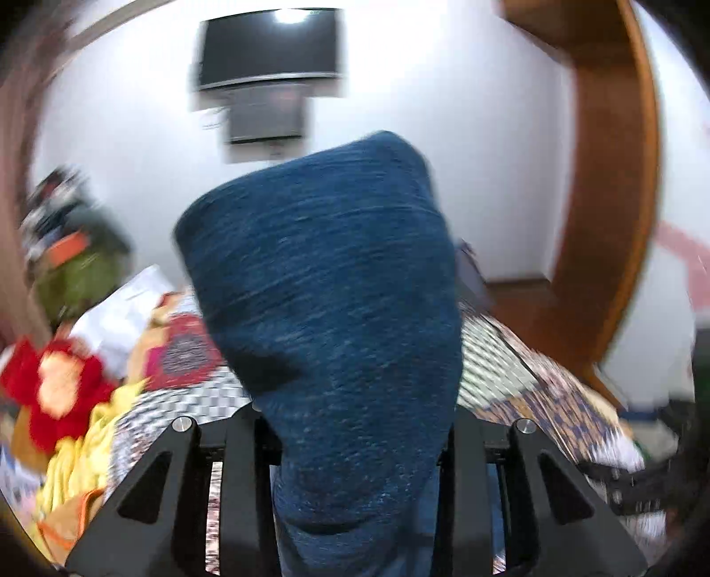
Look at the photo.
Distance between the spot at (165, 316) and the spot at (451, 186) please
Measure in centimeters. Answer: 154.1
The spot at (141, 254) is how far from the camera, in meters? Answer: 1.264
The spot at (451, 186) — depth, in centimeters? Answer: 147.7
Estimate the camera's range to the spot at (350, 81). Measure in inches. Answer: 43.9
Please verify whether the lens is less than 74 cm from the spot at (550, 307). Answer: nope
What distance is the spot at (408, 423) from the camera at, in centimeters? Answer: 6.1
